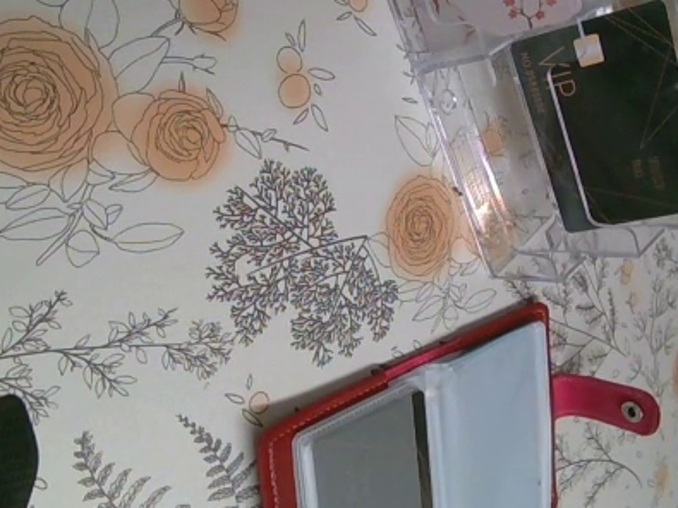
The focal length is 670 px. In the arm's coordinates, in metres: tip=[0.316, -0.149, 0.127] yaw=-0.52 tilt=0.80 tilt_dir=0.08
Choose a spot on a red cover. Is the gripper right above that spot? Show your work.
Red cover: at (610, 402)
Where the gripper would land: (85, 300)
Error right in the image ≈ 0.227 m
Error up in the image ≈ -0.078 m
Image right, in the arm's axes = (cos(yaw), sin(yaw)) = (cos(-0.52), sin(-0.52)) = (0.868, -0.497)
Image up, in the arm's axes = (-sin(yaw), cos(yaw)) = (0.497, 0.868)
Move = error right * image right + error up * image up = 0.227 * (0.868, -0.497) + (-0.078) * (0.497, 0.868) = (0.158, -0.181) m
Target = tip + move = (0.316, -0.149) + (0.158, -0.181) = (0.474, -0.330) m
Length of the move = sqrt(0.158^2 + (-0.181)^2) = 0.240 m
Lined up (within 0.02 m)? 0.240 >= 0.02, so no
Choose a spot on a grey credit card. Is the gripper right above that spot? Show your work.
Grey credit card: at (369, 462)
Where the gripper would land: (85, 300)
Error right in the image ≈ 0.095 m
Error up in the image ≈ -0.071 m
Image right, in the arm's axes = (cos(yaw), sin(yaw)) = (cos(-0.52), sin(-0.52)) = (0.868, -0.497)
Image up, in the arm's axes = (-sin(yaw), cos(yaw)) = (0.497, 0.868)
Move = error right * image right + error up * image up = 0.095 * (0.868, -0.497) + (-0.071) * (0.497, 0.868) = (0.047, -0.109) m
Target = tip + move = (0.316, -0.149) + (0.047, -0.109) = (0.363, -0.258) m
Length of the move = sqrt(0.047^2 + (-0.109)^2) = 0.119 m
Lined up (within 0.02 m)? 0.119 >= 0.02, so no
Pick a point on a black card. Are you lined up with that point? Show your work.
Black card: at (603, 91)
Where the gripper would land: (85, 300)
Error right in the image ≈ 0.171 m
Error up in the image ≈ 0.060 m
Image right, in the arm's axes = (cos(yaw), sin(yaw)) = (cos(-0.52), sin(-0.52)) = (0.868, -0.497)
Image up, in the arm's axes = (-sin(yaw), cos(yaw)) = (0.497, 0.868)
Move = error right * image right + error up * image up = 0.171 * (0.868, -0.497) + 0.060 * (0.497, 0.868) = (0.178, -0.033) m
Target = tip + move = (0.316, -0.149) + (0.178, -0.033) = (0.494, -0.182) m
Length of the move = sqrt(0.178^2 + (-0.033)^2) = 0.181 m
Lined up (within 0.02 m)? 0.181 >= 0.02, so no
